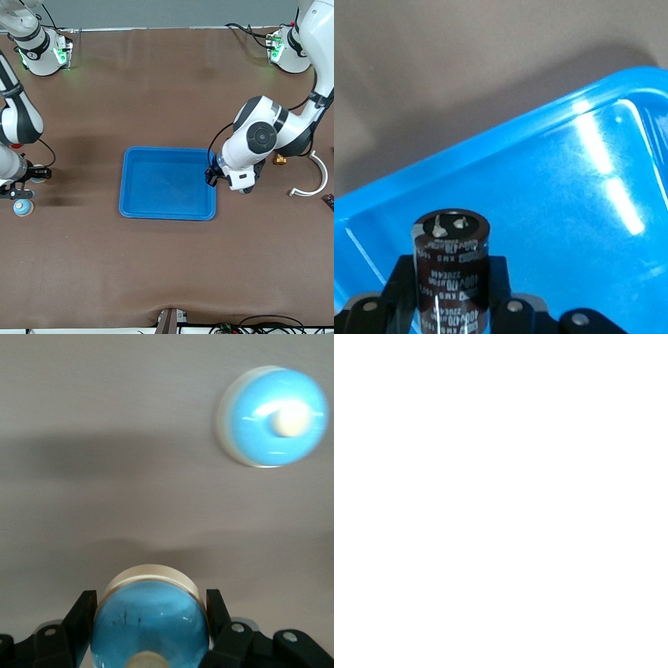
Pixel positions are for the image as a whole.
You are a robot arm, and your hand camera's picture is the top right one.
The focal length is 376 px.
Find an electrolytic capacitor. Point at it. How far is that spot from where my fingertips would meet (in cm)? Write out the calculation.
Where the fingertips would meet: pixel (451, 290), depth ≈ 16.4 cm
Electrolytic capacitor: pixel (450, 286), depth ≈ 13.5 cm
Forward = object depth - fingertip depth = 13.5 - 16.4 = -2.9 cm
Right of the fingertips ≈ 0.1 cm
Down from the fingertips ≈ -1.3 cm
Distance = sqrt(forward^2 + right^2 + down^2) = sqrt((-2.9)^2 + 0.1^2 + (-1.3)^2) = 3.2 cm
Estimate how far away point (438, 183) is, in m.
0.25
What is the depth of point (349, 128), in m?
0.24
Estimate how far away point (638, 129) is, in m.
0.23
